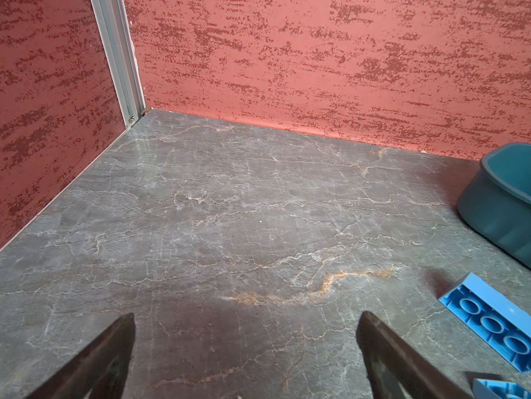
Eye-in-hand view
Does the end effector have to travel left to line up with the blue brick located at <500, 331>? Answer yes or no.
no

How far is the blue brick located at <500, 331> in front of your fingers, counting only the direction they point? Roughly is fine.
0.05 m

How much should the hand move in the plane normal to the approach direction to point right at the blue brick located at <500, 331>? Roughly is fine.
0.20 m to the right, then 0.08 m down

